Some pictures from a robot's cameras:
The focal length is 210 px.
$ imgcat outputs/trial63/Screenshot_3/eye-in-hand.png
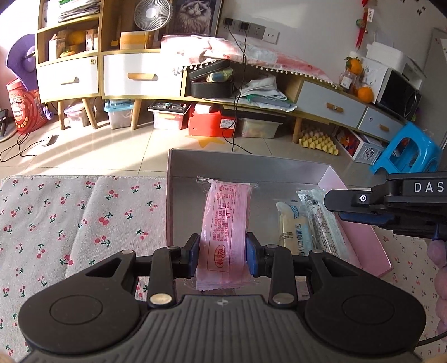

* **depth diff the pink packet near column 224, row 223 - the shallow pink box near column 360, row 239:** -8.5 cm
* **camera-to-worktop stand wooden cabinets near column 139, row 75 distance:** 74.2 cm
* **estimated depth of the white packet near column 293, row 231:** 21.3 cm
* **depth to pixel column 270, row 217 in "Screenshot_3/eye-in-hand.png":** 25.9 cm
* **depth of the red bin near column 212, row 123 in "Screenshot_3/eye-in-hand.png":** 95.2 cm
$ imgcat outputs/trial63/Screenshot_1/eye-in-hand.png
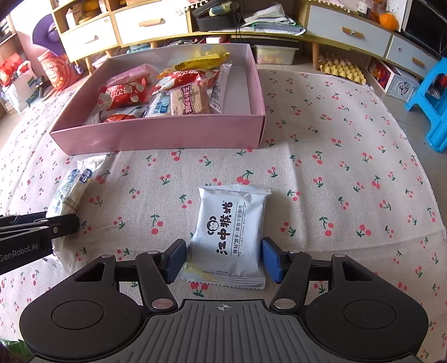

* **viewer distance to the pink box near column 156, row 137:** 19.7 cm
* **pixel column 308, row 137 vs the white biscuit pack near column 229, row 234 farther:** pixel column 308, row 137
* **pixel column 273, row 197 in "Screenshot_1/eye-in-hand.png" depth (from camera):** 18.2 cm
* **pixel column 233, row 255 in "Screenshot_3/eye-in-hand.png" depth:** 13.9 cm
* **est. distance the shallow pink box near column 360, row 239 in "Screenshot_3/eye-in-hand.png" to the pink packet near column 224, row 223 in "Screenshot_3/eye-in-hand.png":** 21.2 cm
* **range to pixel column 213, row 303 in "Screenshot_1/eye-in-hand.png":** 5.7 cm
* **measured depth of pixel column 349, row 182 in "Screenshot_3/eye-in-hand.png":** 99.0 cm
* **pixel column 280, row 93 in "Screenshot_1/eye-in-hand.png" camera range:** 26.0 cm
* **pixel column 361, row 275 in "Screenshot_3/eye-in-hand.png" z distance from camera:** 6.3 cm
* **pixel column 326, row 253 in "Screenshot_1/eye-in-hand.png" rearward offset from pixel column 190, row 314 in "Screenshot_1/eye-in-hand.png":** 10.1 cm
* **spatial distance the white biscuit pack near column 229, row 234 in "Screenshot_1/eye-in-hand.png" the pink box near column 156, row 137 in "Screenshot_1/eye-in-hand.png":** 12.6 cm
